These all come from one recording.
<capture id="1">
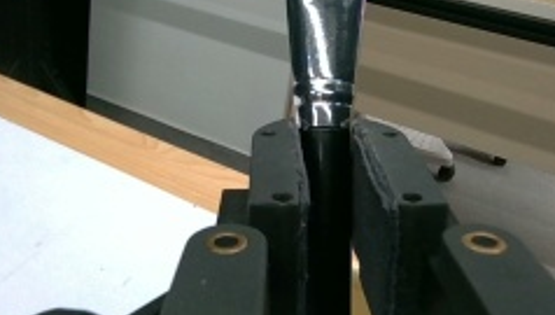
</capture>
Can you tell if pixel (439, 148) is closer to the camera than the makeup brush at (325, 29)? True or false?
false
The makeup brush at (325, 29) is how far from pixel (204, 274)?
around 0.05 metres
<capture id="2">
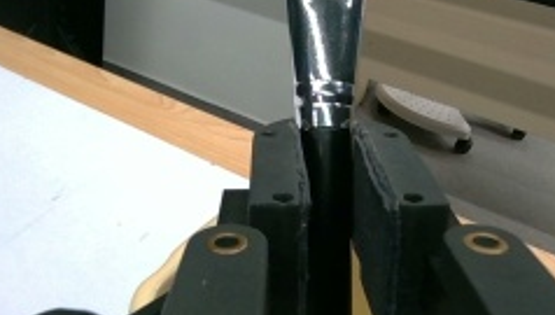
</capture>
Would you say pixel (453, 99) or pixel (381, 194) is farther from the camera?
pixel (453, 99)
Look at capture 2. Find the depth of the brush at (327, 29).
around 0.09 metres
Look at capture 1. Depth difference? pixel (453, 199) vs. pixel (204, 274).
around 1.63 metres
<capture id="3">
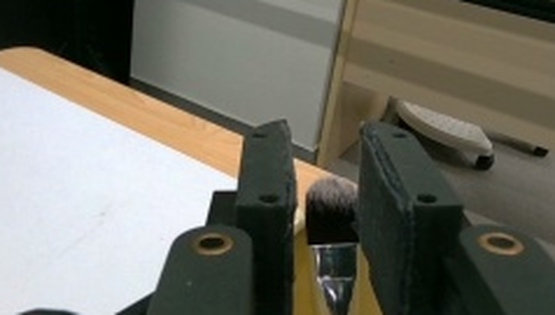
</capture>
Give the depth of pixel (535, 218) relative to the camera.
around 1.55 metres
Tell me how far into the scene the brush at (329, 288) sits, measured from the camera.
around 0.18 metres
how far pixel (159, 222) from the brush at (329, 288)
around 0.19 metres
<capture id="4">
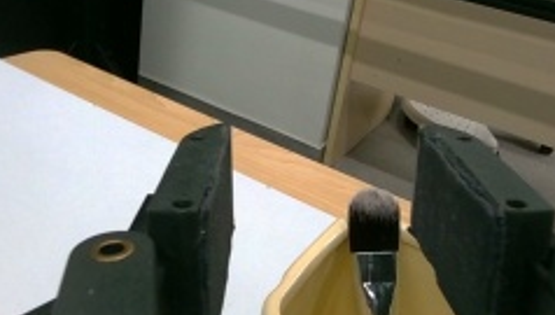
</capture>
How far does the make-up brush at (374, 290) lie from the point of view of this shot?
around 0.19 metres
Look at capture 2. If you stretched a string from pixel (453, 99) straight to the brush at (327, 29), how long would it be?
around 1.31 metres
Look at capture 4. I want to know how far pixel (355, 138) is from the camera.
around 1.76 metres
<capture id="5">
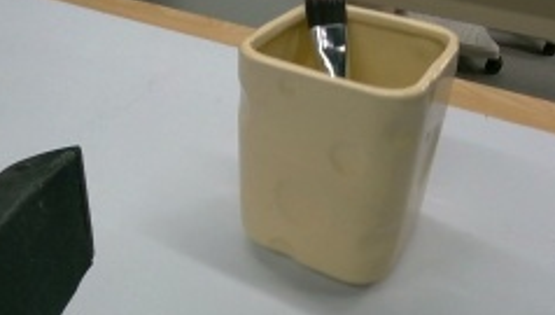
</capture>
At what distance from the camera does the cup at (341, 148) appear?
around 0.20 metres
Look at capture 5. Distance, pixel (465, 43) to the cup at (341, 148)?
around 1.74 metres
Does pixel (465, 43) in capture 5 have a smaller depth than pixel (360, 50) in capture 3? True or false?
false
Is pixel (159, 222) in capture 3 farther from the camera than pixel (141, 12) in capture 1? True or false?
false
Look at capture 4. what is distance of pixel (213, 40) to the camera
around 1.69 metres
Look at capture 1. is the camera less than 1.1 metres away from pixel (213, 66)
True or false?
false
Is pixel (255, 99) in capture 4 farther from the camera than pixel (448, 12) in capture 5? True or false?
true
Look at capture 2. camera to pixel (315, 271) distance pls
around 0.09 metres
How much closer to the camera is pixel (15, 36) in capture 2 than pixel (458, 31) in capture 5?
1.25 metres
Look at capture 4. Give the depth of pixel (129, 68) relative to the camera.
around 1.77 metres
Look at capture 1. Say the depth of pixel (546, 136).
around 1.20 metres
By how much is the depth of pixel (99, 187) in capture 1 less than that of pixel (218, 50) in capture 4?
1.31 metres
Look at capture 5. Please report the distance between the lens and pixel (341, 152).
around 0.20 metres
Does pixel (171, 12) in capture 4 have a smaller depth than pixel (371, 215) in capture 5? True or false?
false
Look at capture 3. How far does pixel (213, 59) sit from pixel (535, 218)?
around 1.13 metres
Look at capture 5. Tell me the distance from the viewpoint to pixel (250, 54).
around 0.20 metres
